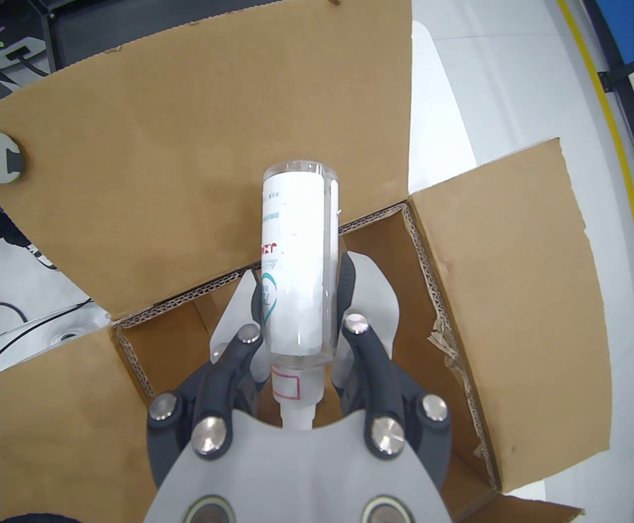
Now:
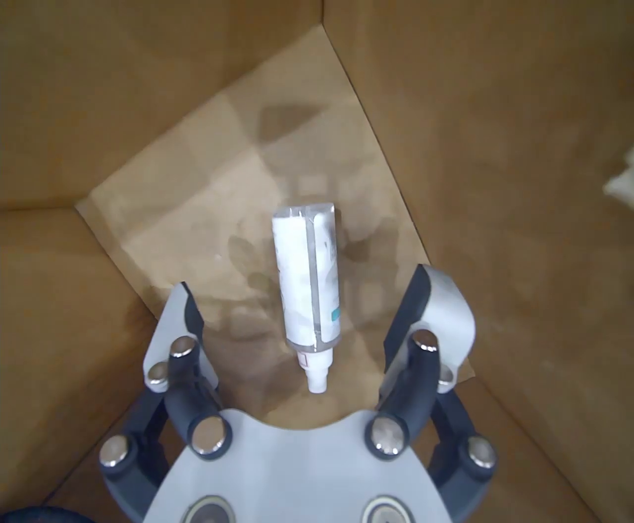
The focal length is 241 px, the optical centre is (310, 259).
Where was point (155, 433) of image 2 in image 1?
on the gripper
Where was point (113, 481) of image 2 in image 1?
on the gripper
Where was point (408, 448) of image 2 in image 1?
on the gripper
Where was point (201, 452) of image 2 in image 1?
on the gripper
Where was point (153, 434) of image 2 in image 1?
on the gripper
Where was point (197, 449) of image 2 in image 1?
on the gripper
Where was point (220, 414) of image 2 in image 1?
on the gripper
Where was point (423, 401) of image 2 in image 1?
on the gripper
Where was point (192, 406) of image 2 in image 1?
on the gripper
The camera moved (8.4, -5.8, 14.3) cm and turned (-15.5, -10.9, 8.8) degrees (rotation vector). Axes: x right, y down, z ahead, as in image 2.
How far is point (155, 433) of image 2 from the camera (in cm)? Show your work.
In image 1: it moves with the camera, so can't triangulate
Depth by eye: about 7.6 cm
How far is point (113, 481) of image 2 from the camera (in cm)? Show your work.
In image 1: it moves with the camera, so can't triangulate
Depth by eye: about 5.8 cm
